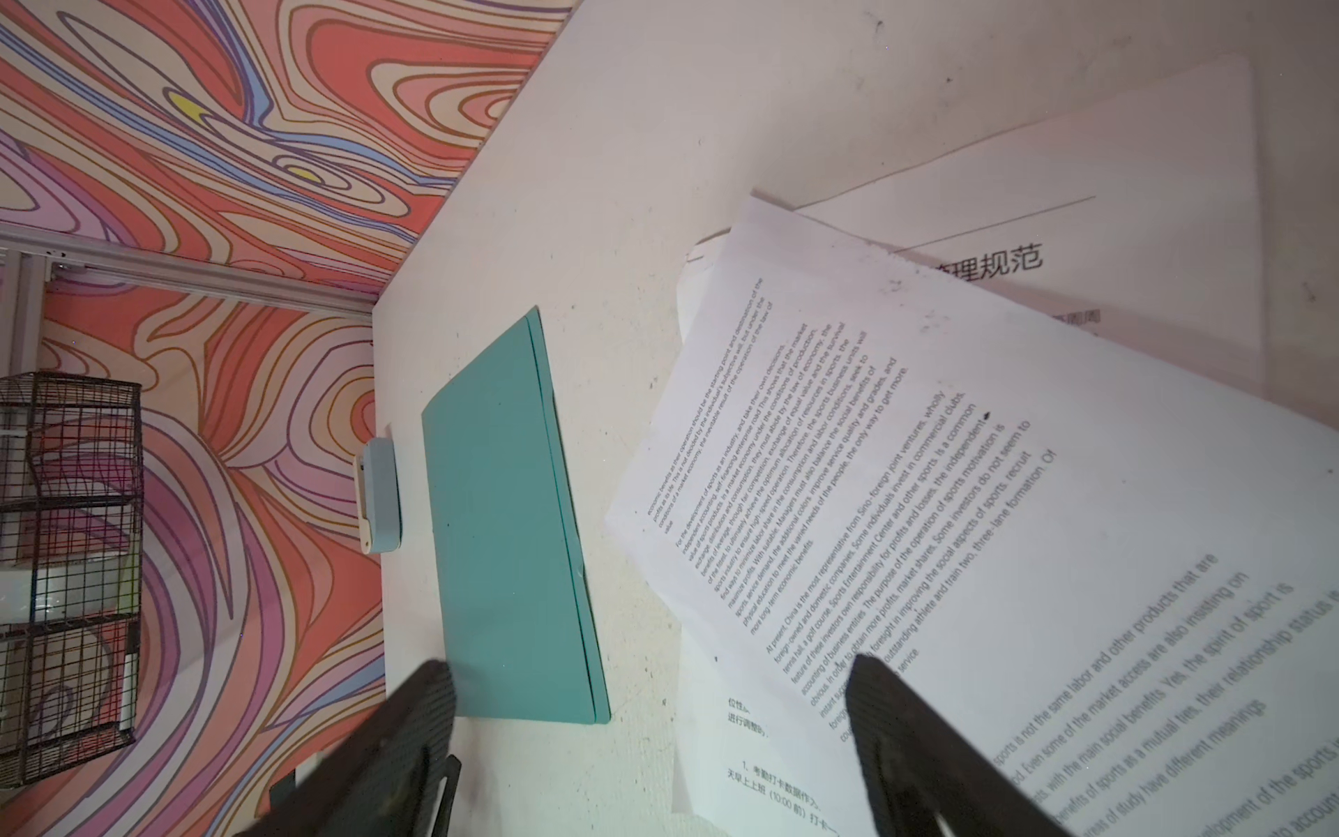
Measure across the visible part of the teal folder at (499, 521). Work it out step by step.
Actual span ≈ 32.1 cm
Endpoints: (471, 362), (534, 719)
Span in the image = sqrt((534 - 471)^2 + (719 - 362)^2) = 363 px
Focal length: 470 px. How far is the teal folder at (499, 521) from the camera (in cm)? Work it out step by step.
Distance from the camera = focal length * actual span / span in the image = 470 * 32.1 / 363 = 41.6 cm
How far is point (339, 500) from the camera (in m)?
0.76
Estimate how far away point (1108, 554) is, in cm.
14.8
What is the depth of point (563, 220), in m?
0.38
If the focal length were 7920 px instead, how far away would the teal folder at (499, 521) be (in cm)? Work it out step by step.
Distance from the camera = focal length * actual span / span in the image = 7920 * 32.1 / 363 = 700.4 cm
